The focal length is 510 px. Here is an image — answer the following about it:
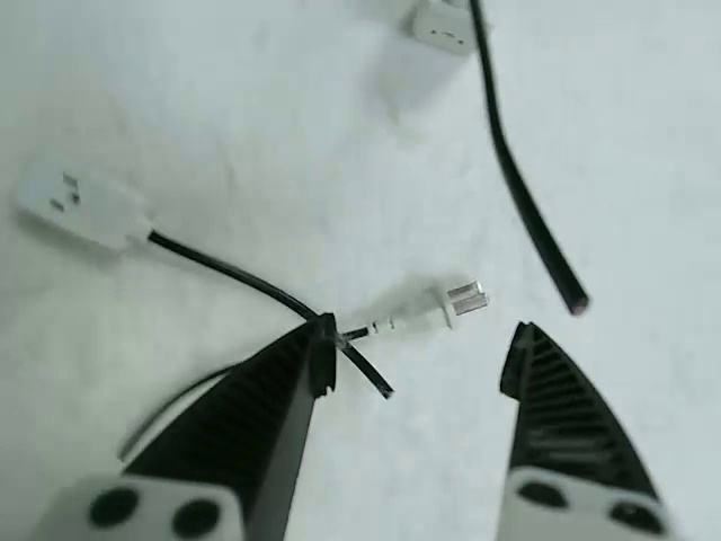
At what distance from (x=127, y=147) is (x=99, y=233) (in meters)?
0.040

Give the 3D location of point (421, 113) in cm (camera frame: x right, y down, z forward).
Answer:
(3.0, -6.7, 22.7)

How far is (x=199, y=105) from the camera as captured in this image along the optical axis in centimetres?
22.6

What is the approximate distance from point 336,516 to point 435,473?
4.9 cm

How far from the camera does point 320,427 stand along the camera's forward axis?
0.231 meters

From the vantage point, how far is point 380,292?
0.750 ft

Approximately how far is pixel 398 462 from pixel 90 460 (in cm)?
13.8

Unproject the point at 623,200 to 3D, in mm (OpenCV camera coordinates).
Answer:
(120, -28, 229)

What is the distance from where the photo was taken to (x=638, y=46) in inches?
8.91

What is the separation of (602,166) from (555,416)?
6.67 inches

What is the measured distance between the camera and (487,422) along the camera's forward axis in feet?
0.758

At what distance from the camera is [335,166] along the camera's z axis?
227 millimetres

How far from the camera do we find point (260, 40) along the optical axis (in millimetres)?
226

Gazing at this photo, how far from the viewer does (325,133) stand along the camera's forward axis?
226 mm

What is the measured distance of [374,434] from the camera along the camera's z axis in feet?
0.758

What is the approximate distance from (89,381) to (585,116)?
0.819 feet

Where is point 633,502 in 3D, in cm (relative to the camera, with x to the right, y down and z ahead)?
(4.0, 3.4, 7.3)

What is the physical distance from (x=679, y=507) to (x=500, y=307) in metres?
0.125
